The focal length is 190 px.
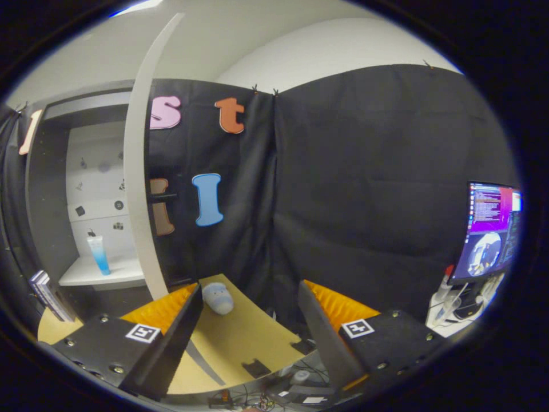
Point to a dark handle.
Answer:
[162,197]

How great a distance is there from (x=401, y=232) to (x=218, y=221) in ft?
3.255

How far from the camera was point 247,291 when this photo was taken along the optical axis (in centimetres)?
128.0

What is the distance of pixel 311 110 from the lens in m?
0.969

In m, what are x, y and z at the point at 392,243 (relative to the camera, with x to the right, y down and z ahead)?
(0.553, 0.188, 0.735)

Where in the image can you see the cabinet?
(52, 189)

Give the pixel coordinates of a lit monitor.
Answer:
[489, 229]

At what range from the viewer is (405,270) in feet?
2.204

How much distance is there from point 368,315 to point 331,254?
3.150 ft

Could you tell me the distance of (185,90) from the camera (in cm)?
85.4

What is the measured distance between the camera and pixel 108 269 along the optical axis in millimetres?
350

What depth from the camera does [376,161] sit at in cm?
76.4

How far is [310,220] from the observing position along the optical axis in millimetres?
1074

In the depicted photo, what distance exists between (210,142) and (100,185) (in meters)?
0.664

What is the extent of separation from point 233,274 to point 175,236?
19.78 inches

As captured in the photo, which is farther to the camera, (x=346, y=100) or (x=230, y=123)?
(x=230, y=123)

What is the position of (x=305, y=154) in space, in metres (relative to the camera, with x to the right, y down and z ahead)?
(0.185, -0.343, 1.055)

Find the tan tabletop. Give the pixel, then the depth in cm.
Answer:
[229, 343], 49.2 cm

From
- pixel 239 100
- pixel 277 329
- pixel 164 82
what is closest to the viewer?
pixel 277 329

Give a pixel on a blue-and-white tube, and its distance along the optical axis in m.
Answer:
(98, 254), 0.330 m

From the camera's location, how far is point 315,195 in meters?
1.034

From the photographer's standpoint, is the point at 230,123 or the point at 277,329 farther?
the point at 230,123
